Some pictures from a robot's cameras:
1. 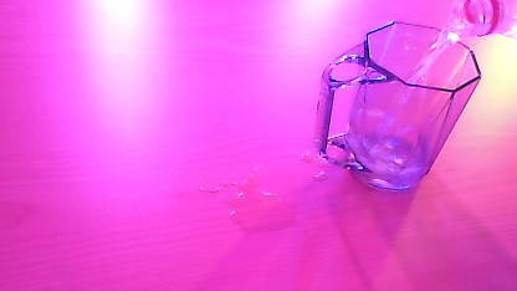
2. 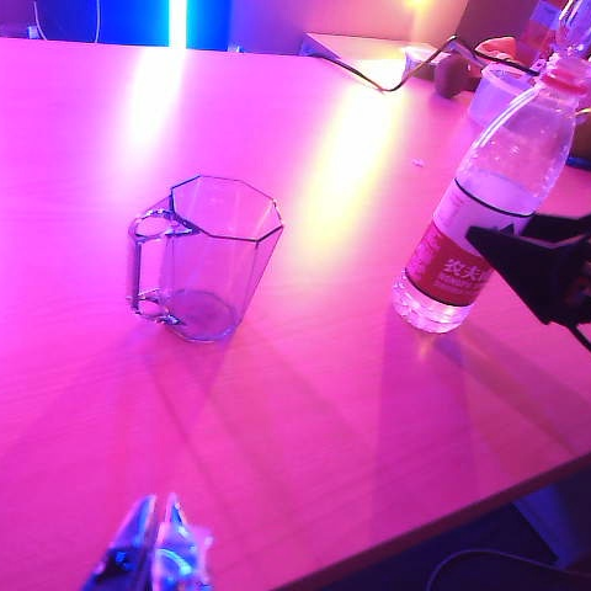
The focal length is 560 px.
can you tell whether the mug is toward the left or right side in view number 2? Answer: Left.
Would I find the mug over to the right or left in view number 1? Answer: Right.
